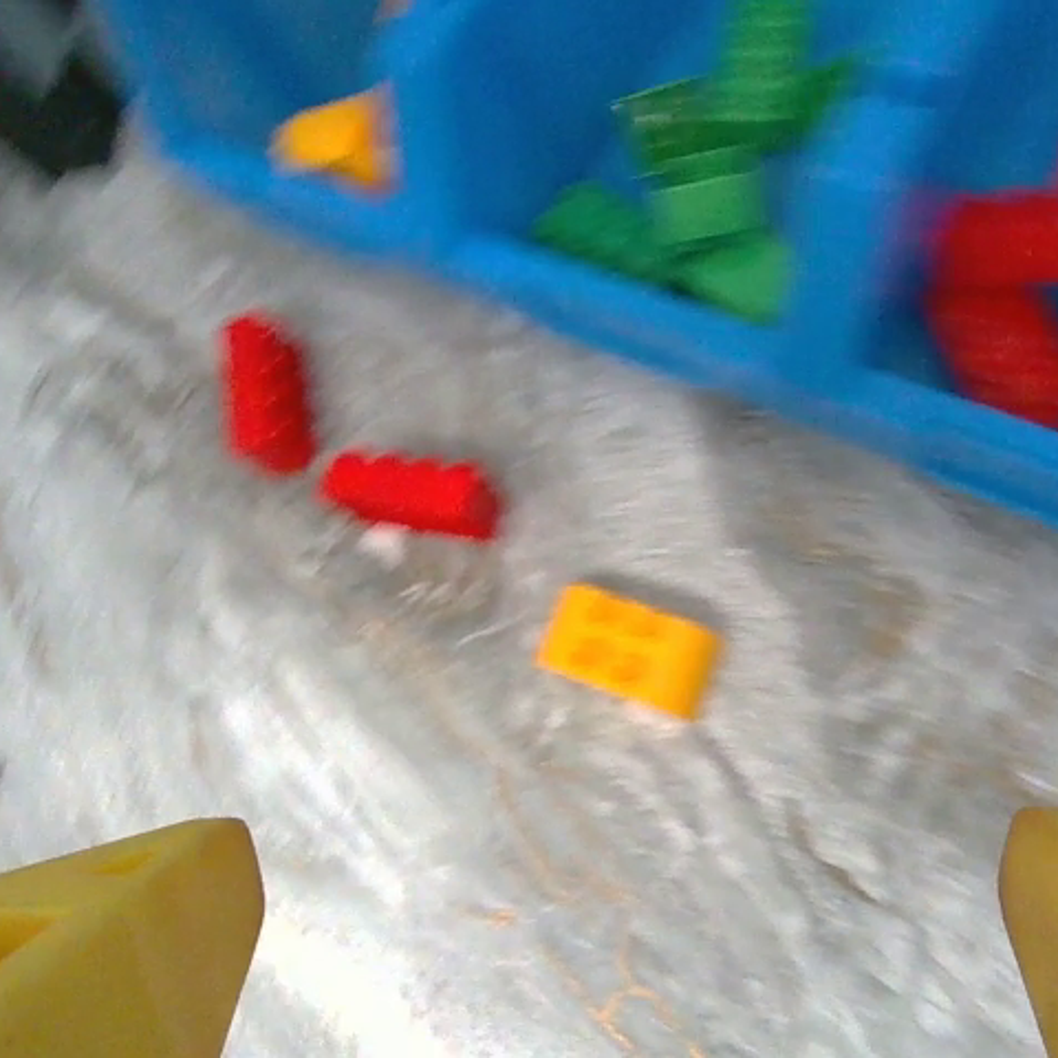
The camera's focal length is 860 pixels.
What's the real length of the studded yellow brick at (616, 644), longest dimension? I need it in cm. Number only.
5.9
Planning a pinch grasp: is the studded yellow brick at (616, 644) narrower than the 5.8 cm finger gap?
yes
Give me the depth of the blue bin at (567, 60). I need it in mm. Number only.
346
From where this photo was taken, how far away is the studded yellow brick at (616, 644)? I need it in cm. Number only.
29.7
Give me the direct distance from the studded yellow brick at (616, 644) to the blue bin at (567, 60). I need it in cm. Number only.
23.5
